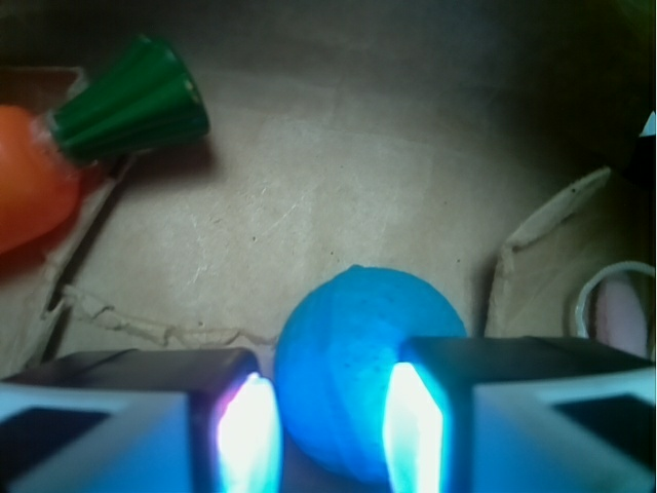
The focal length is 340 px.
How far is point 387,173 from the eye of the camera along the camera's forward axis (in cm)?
9.4

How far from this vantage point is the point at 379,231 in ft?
0.297

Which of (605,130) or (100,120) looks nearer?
(100,120)

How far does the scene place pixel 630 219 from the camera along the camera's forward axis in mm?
87

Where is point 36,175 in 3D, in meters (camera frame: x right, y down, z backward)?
(-0.055, -0.015, -0.064)

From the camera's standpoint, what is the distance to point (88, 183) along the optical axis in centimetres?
7.6

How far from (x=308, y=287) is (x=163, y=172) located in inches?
1.93

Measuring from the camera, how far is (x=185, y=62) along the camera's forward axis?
0.093 meters

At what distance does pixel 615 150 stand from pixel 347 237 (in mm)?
85

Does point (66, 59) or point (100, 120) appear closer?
point (100, 120)

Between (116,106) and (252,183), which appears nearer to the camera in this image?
(116,106)

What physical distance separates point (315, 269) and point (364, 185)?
2.7 centimetres

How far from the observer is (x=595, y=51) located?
0.267 feet

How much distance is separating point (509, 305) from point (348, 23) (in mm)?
85

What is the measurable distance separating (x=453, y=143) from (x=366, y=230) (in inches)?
1.45

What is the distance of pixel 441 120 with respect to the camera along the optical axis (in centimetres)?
9.6

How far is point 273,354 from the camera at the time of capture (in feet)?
0.266

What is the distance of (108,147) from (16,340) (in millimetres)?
50

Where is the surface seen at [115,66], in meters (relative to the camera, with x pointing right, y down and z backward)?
(-0.040, -0.038, -0.065)

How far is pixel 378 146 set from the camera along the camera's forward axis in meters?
0.095

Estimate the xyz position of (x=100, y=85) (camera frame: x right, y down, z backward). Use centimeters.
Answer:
(-4.3, -3.3, -6.5)
